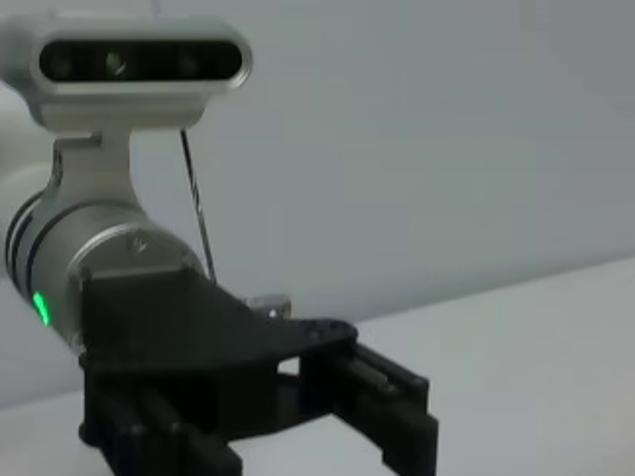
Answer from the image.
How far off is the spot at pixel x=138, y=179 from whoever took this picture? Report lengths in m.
0.850
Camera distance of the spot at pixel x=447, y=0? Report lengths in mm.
863
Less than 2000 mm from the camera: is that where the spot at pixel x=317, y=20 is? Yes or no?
yes
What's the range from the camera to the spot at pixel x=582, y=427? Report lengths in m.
0.628
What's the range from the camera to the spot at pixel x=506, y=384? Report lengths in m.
0.708
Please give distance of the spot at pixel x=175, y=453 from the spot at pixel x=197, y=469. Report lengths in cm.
1.0
